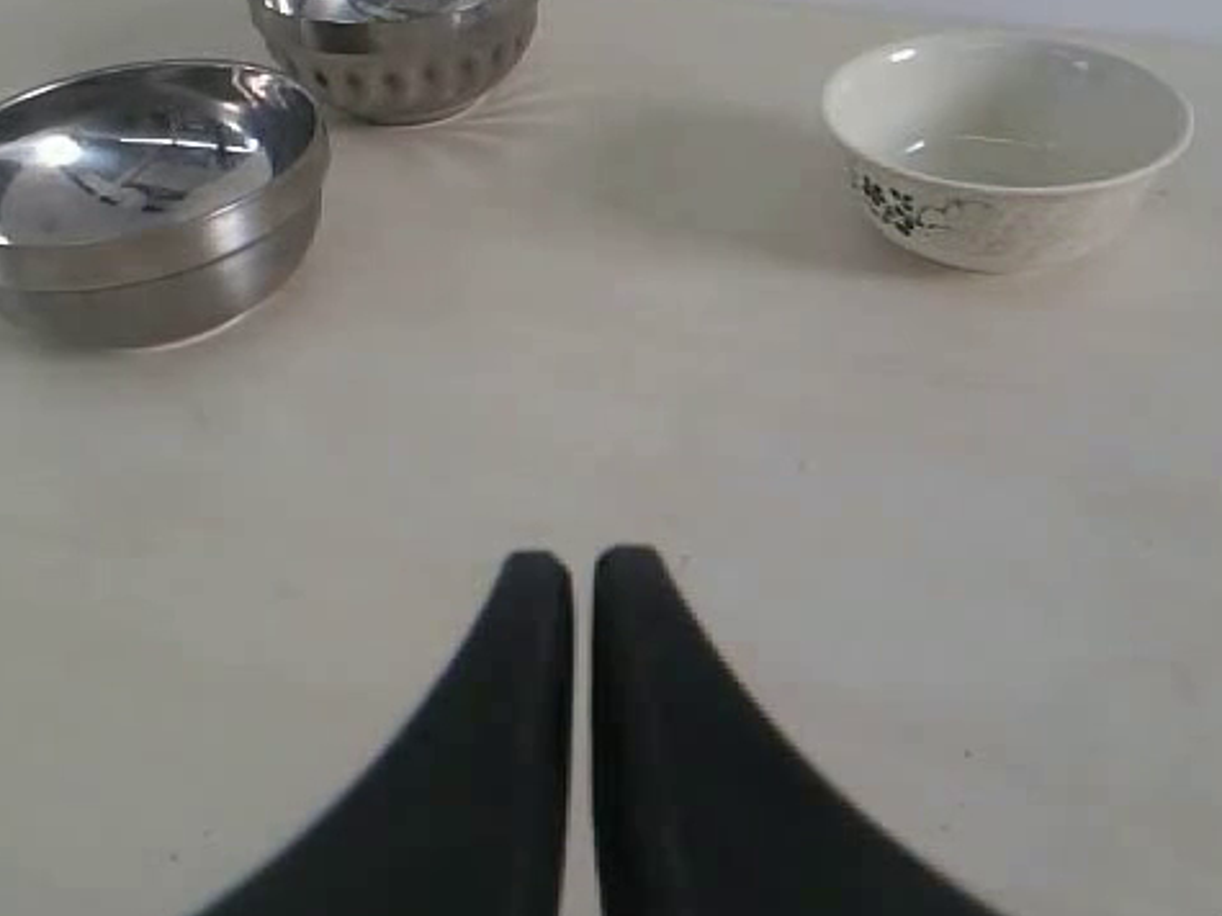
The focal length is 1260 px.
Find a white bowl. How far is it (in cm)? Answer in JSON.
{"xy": [1009, 153], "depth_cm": 51.3}
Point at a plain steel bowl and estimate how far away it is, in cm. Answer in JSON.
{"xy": [127, 204], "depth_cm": 48.0}
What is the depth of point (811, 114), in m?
0.581
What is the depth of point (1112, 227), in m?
0.444
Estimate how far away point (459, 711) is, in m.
0.086
